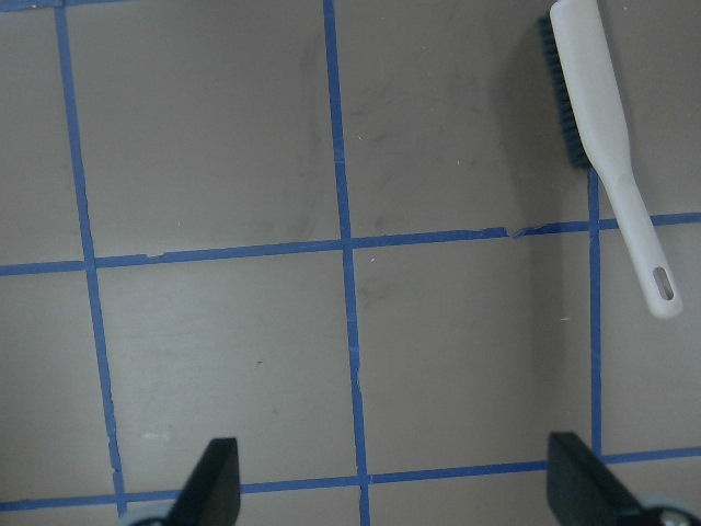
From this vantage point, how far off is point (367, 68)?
467 mm.
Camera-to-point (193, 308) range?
491 mm.
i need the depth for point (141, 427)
504 mm.
